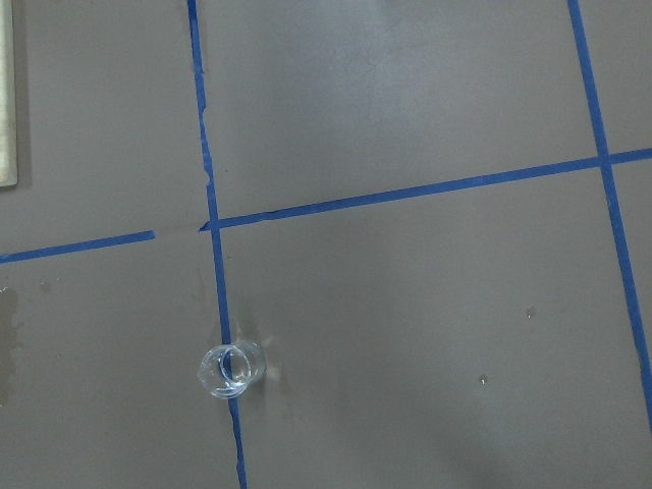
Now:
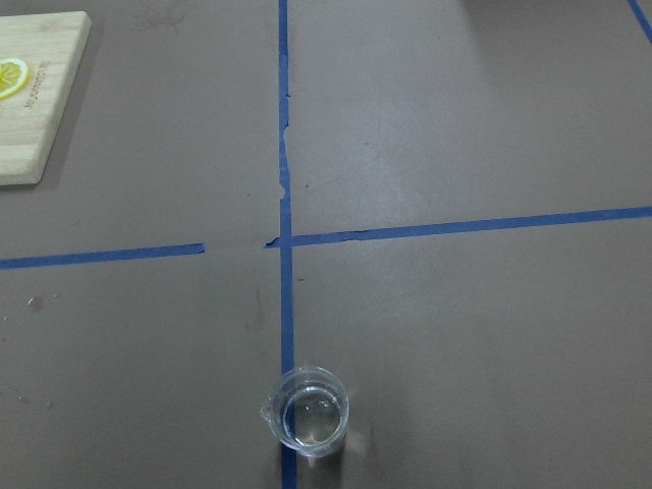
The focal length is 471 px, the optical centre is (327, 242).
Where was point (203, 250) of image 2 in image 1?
[153, 236]
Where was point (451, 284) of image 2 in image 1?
[343, 254]
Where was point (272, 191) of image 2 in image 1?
[198, 177]
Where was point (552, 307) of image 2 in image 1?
[419, 269]
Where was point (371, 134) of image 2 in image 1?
[279, 111]
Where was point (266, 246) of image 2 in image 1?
[200, 229]
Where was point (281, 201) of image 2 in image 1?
[207, 187]
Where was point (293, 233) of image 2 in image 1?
[220, 217]
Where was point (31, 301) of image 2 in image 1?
[40, 285]
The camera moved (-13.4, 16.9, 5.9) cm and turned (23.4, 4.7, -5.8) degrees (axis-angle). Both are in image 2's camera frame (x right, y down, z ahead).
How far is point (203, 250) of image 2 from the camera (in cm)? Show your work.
In image 1: (153, 236)
Lens distortion: small
With the camera's turn undone = (153, 236) rotated by (-23.4, -4.7, 5.8) degrees = (83, 419)
Shift in y = 419 - 250 = 169 px
Pixels from centre = 419 - 242 = 177 px
Depth = (focal length · move down - pixels from centre · move ahead) / shift = (471 · 16.9 - 177 · 5.9) / 169 = (7959.9 - 1044.3) / 169 = 6915.6 / 169 = 40.9 cm
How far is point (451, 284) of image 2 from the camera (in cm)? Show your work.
In image 1: (343, 254)
Lens distortion: small
With the camera's turn undone = (343, 254) rotated by (-23.4, -4.7, 5.8) degrees = (292, 460)
Shift in y = 460 - 284 = 176 px
Pixels from centre = 460 - 242 = 218 px
Depth = (focal length · move down - pixels from centre · move ahead) / shift = (471 · 16.9 - 218 · 5.9) / 176 = (7959.9 - 1286.2) / 176 = 6673.7 / 176 = 37.9 cm
